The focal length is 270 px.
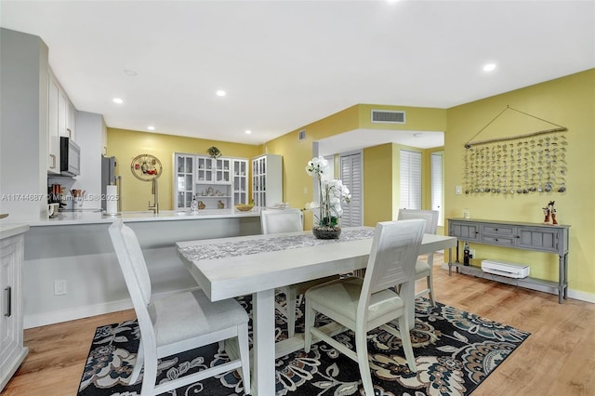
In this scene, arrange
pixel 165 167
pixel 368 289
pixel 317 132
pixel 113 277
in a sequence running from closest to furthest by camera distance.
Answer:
1. pixel 368 289
2. pixel 113 277
3. pixel 317 132
4. pixel 165 167

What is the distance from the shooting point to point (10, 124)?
6.89 feet

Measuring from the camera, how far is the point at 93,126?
4.15m

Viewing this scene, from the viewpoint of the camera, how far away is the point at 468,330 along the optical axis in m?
2.22

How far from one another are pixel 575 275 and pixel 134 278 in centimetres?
418

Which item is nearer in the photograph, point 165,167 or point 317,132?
point 317,132

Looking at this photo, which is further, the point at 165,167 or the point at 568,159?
the point at 165,167

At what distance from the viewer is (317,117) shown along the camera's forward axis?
4.45m

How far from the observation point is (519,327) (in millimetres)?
2271

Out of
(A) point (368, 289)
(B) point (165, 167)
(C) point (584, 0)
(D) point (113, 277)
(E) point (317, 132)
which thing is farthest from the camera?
(B) point (165, 167)

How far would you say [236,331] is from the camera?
1.46 metres

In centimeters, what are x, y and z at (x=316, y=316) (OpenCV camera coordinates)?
(17, 108, 244)

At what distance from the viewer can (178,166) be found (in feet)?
18.0

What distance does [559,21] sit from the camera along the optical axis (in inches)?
80.0

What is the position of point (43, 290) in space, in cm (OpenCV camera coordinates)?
(-219, 80, 231)

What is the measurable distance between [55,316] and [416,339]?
3040 millimetres

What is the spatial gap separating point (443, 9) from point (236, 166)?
4.91 m

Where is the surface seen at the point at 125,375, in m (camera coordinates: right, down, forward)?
(-1.07, 1.09, 1.66)

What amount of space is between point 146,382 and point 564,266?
3.93 meters

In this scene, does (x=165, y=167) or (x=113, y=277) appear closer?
(x=113, y=277)

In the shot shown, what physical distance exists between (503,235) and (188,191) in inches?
210

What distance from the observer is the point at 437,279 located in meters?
3.59

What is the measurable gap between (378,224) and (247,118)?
3.66 meters
